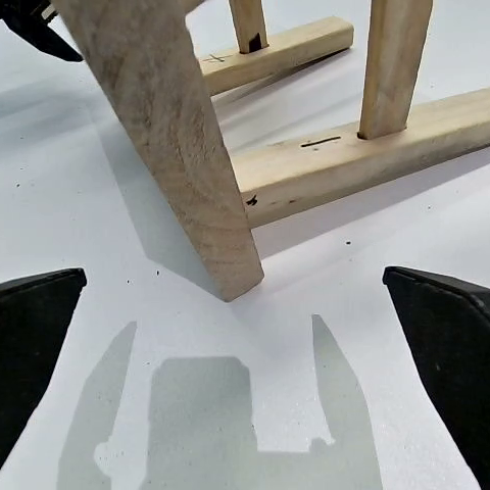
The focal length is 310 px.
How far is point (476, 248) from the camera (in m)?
0.150
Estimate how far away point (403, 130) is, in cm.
17.7
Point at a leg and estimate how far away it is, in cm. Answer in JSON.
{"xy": [398, 20], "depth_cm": 13.4}
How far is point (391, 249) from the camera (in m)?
0.158
